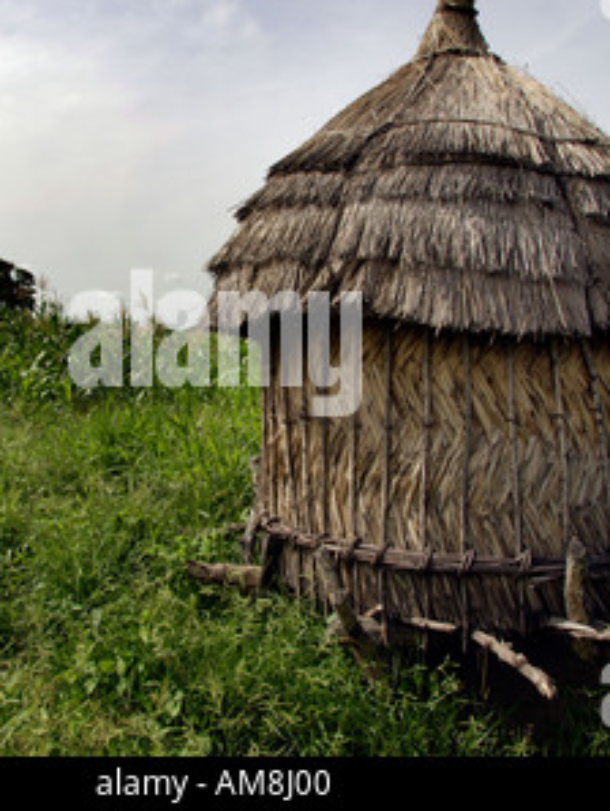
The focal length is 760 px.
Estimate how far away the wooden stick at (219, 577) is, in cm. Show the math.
Edges: (187, 573), (262, 577)
True span ≈ 38.7 cm
Span in the image = √((262 − 187)² + (577 − 573)²) = 75 px
Distance = focal length × true span / span in the image = 760 × 38.7 / 75 = 392.2 cm
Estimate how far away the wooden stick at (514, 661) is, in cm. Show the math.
Edges: (475, 630), (556, 694)
True span ≈ 41.6 cm
Span in the image = √((556 − 475)² + (694 − 630)²) = 103 px
Distance = focal length × true span / span in the image = 760 × 41.6 / 103 = 307.0 cm
